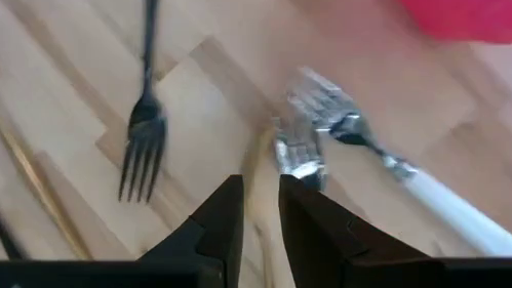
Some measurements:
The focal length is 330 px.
1. Toward which side of the frame must the pale handle at column 465, row 216 be moved to get to the black fork at column 145, row 128? Select left or right.
A: right
B: left
B
2. Is the pale handle at column 465, row 216 located up or down from the black fork at column 145, row 128, as seen in the picture?
A: up
B: down
B
